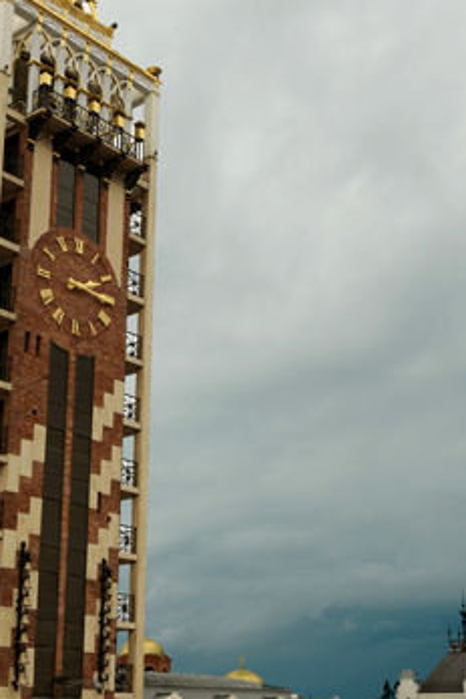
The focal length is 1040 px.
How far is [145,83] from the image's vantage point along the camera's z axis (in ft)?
159

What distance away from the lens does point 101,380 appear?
1667 inches

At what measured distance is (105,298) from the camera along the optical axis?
4320 centimetres

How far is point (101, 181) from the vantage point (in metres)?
44.9

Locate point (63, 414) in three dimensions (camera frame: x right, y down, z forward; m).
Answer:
(-6.61, 2.58, 40.58)

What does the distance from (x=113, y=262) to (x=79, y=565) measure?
12.8 meters

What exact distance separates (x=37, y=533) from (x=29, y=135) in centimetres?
1576

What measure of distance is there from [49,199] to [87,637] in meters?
17.3

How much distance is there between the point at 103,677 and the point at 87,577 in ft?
12.8

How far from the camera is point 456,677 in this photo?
62.8 metres

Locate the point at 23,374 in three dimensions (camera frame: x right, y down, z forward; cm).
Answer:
(-786, 100, 3931)

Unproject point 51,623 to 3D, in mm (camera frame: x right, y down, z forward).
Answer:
(-6807, 10234, 38023)

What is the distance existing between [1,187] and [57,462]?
10.6 meters

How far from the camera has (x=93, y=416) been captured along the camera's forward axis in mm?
41694

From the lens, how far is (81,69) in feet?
150

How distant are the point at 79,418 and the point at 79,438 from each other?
799mm

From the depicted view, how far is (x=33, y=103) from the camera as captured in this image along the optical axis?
42703 mm

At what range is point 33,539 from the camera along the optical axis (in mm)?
38085
